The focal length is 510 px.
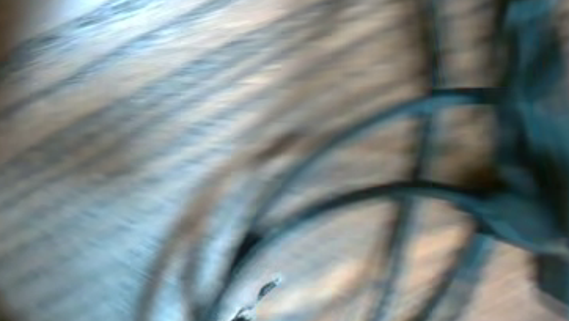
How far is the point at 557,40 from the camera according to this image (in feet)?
0.509

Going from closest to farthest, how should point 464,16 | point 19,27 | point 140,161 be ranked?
point 19,27, point 140,161, point 464,16

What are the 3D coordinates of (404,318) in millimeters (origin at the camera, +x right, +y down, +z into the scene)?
(40, 54, 177)

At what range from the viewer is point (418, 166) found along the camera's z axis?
0.150 m

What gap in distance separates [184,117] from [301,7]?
0.035 meters

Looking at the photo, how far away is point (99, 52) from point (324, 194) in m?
0.069

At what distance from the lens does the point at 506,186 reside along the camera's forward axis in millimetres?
170

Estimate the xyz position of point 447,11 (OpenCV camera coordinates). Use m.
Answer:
(0.040, -0.037, 0.132)

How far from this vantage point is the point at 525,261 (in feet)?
0.648

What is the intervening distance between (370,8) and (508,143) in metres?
0.071

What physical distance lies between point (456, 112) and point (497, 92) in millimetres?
15

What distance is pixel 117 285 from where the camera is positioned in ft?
0.386

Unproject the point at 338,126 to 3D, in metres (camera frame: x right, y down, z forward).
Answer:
(0.013, -0.008, 0.130)

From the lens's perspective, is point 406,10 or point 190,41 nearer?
point 190,41

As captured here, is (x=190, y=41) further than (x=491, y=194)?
No

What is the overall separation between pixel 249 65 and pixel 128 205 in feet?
0.134

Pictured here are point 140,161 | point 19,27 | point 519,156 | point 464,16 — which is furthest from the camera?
point 519,156

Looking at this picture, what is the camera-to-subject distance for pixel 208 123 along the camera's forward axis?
0.112 m

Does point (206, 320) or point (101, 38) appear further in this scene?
point (206, 320)

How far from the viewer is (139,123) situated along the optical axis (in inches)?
4.13

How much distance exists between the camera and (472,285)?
0.615ft

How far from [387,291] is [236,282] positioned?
0.056 m

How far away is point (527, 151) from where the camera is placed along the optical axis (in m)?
0.166
